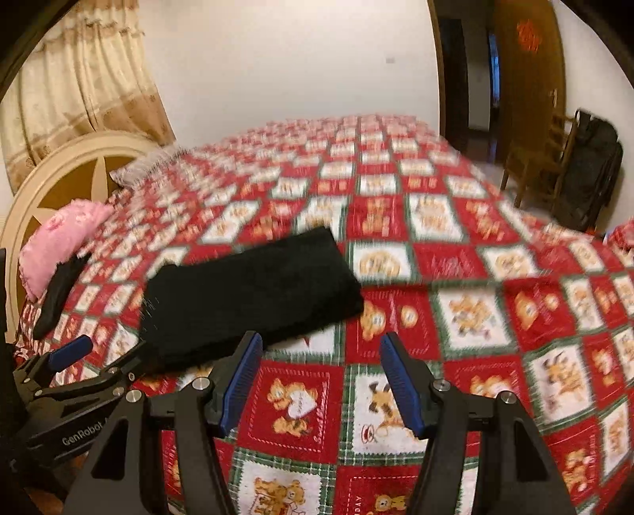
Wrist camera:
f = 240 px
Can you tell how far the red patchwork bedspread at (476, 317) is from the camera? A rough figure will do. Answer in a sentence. The range from the camera to the red patchwork bedspread at (476, 317) is 223 mm.
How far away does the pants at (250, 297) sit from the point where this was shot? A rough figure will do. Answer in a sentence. The depth of the pants at (250, 297) is 265 mm.
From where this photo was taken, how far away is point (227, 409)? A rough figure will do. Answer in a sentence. The distance from the camera to point (227, 409) comes out to 66 mm.
